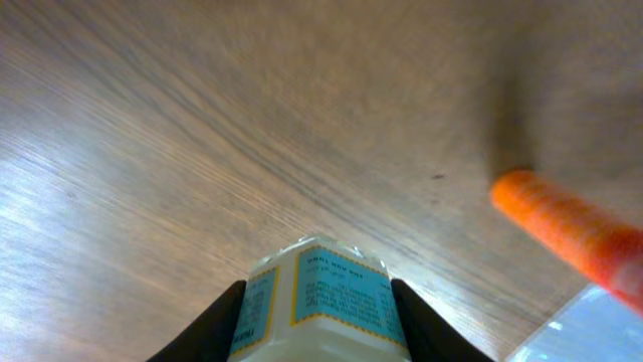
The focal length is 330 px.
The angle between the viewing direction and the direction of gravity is 20 deg.
